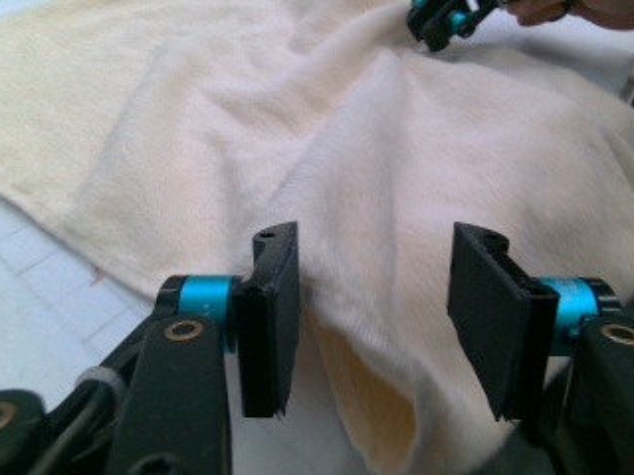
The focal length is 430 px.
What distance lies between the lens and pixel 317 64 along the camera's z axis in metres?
0.29

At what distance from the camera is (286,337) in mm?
85

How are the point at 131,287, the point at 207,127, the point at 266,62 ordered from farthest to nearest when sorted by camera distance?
the point at 266,62 → the point at 207,127 → the point at 131,287

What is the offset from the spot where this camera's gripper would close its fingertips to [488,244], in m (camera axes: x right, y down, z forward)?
(0.023, -0.006, -0.021)

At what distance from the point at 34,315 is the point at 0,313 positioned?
0.043 feet

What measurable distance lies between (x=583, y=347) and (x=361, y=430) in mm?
91

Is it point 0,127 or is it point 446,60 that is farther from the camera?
point 446,60

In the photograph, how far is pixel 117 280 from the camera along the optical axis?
0.19 meters

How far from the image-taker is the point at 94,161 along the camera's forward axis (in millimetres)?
238

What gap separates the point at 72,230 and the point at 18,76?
0.15 m

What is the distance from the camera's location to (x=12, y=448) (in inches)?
2.00

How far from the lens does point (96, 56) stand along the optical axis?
0.31m

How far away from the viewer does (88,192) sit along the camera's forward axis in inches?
8.47

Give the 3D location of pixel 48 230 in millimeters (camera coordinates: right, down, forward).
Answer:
(-124, -3, 204)

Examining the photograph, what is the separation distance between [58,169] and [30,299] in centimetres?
8.3

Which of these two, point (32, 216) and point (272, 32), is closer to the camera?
point (32, 216)

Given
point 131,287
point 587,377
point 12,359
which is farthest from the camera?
point 131,287

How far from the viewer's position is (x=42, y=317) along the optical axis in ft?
0.57

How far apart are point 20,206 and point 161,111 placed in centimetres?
8.6

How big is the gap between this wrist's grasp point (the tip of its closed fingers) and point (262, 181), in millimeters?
114

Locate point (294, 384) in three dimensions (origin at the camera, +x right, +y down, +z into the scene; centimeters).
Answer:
(-0.9, 5.6, 16.4)

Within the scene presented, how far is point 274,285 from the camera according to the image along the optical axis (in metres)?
0.08

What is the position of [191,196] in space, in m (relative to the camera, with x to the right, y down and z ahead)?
(-0.061, -0.020, 0.212)

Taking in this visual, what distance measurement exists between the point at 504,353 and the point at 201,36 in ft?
1.05

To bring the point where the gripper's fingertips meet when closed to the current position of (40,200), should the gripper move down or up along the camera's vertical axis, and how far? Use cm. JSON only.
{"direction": "up", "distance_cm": 2.6}

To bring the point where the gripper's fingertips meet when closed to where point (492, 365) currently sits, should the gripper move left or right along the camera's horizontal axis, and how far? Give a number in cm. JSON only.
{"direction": "right", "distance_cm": 1.9}
